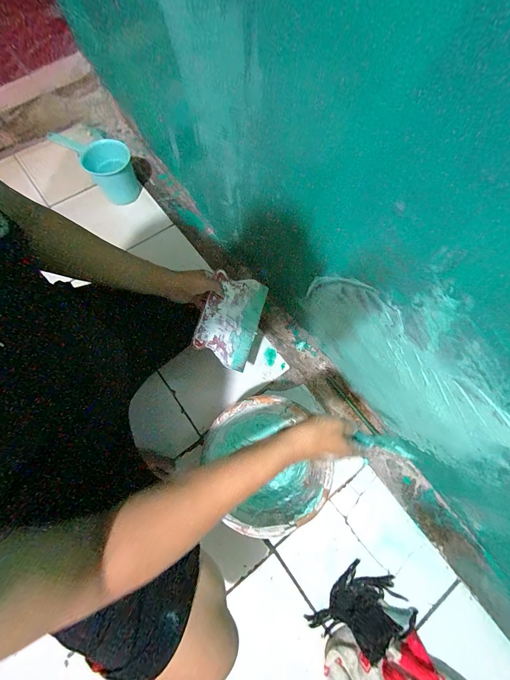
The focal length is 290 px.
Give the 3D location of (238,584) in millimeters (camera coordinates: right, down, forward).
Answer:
(-35, 526, 619)

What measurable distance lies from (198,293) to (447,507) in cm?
76.9

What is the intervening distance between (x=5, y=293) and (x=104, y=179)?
68.7cm

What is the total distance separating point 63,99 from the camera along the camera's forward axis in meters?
1.081

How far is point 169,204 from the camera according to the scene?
3.263ft

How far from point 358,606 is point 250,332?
637 millimetres

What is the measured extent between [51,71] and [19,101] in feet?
0.526

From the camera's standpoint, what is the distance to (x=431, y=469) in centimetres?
66.0

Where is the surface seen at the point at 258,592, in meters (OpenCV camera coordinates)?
(0.008, 0.549, 0.627)

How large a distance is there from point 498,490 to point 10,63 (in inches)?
73.09

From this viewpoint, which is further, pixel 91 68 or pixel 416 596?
pixel 91 68

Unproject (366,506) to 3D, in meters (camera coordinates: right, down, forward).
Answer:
(0.269, 0.402, 0.695)

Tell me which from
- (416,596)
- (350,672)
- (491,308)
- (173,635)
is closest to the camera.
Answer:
(491,308)

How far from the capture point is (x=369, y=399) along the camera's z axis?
709 mm

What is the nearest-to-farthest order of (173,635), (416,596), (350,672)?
(173,635)
(350,672)
(416,596)

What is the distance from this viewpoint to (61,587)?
0.951 feet

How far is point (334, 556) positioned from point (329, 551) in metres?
0.015

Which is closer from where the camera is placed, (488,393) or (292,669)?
(488,393)

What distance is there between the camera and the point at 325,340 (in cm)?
71.3

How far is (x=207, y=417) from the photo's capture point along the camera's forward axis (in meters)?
0.754

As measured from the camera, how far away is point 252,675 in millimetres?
595

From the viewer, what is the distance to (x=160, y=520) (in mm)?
304

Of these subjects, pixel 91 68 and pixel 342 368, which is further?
pixel 91 68
